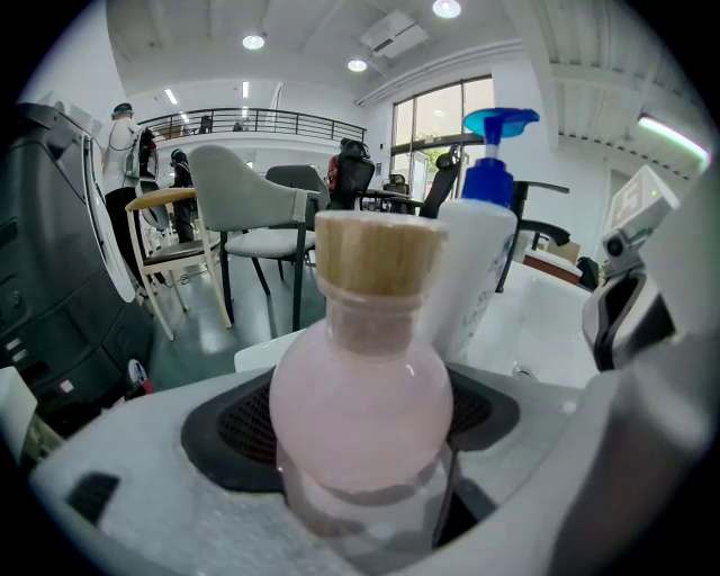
range to the round pink bottle at (360, 395): 2.3in
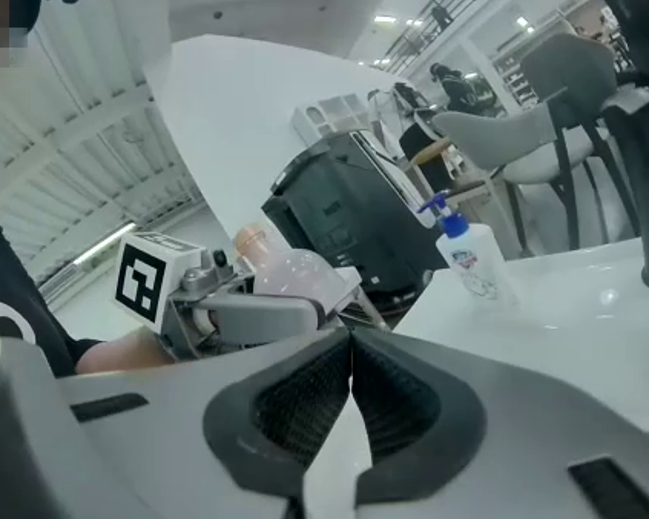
range to the pink bottle at (293, 272): 7.4in
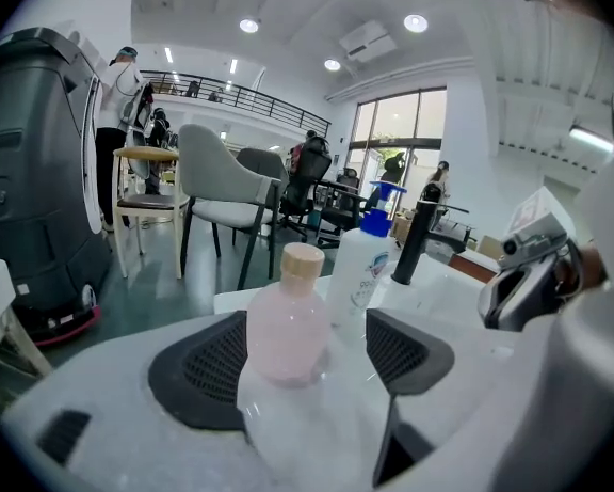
range to the matt tan cap at (302, 262): 4.1in
